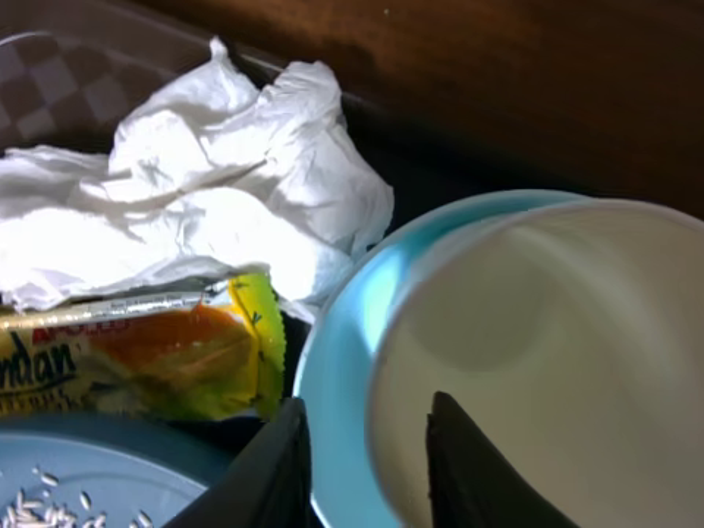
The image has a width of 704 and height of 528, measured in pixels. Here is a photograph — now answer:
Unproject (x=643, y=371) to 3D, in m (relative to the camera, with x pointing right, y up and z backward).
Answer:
(0.073, -0.027, -0.117)

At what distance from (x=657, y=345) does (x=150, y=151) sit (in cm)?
13.8

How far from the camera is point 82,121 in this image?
153mm

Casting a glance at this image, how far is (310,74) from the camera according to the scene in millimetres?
132

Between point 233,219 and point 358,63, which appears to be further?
point 358,63

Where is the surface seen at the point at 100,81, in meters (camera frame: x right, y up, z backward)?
(-0.079, 0.058, -0.150)

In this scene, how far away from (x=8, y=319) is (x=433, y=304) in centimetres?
12.5

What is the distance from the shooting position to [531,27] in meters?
0.16

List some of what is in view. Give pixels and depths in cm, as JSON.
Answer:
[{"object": "yellow-green snack wrapper", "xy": [85, 360], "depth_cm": 15.3}, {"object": "pale cup", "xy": [585, 365], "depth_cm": 12.4}, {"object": "small light-blue bowl", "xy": [335, 383], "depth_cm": 12.4}, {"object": "crumpled white napkin", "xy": [189, 191], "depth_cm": 13.0}]

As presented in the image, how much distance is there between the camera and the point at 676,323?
0.11 m

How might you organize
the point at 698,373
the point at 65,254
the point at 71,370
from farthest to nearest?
the point at 71,370 → the point at 65,254 → the point at 698,373

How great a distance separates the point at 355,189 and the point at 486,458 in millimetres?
84

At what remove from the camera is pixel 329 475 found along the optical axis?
12.8cm

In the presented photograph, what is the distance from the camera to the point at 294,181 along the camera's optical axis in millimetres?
131

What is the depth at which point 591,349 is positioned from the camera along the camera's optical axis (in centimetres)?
12.3

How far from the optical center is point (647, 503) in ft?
0.35

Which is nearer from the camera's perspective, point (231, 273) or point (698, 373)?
point (698, 373)

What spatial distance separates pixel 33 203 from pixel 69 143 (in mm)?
31
